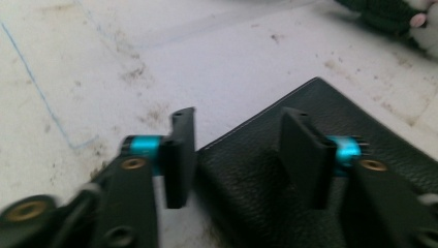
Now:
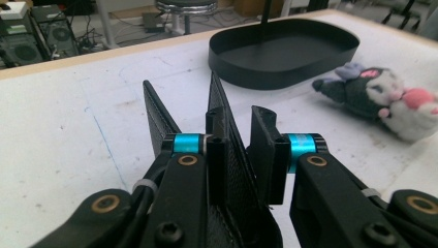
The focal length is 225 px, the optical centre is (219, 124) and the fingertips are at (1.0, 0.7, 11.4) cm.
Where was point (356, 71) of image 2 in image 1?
out of view
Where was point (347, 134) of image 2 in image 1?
[366, 52]
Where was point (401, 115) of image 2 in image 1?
out of view
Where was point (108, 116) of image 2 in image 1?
[28, 24]
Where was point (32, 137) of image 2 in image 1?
out of view
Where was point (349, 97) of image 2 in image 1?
[373, 2]
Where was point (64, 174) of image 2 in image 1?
out of view
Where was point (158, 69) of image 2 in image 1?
out of view
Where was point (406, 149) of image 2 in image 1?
[436, 68]
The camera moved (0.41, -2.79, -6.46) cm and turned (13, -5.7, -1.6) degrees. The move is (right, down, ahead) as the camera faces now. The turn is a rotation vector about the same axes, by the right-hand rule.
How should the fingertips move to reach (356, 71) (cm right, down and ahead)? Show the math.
Match in image 1: out of view, so can't triangulate
Estimated depth ≈ 27.4 cm
Right of the camera ≈ 16.9 cm
Down from the camera ≈ -6.4 cm
Offset = (right, down, depth) − fingertips = (16.9, -6.4, 27.4) − (1.0, 0.7, 11.4) = (15.9, -7.1, 16.0) cm
Is that point where the fingertips would close? no
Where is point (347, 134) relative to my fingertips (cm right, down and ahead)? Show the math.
Match in image 1: (366, 52)
Lens distortion: small
Corrected for the turn = (366, 52) rotated by (-13, 5.7, 1.6) degrees = (394, 107)
Shift in x = 394 − 347 = 47 px
Pixels from centre = 394 − 219 = 175 px
Depth = (focal length × move right − pixels from centre × move ahead) ÷ shift = (225 × 0.41 − 175 × (-6.46)) ÷ 47 = (92.25 − (-1130.5)) ÷ 47 = 1222.75 ÷ 47 = 26.0 cm
Right of the camera ≈ 15.0 cm
Down from the camera ≈ 1.2 cm
Offset = (right, down, depth) − fingertips = (15.0, 1.2, 26.0) − (1.0, 0.7, 11.4) = (14.0, 0.5, 14.6) cm
Is that point where the fingertips would close? no
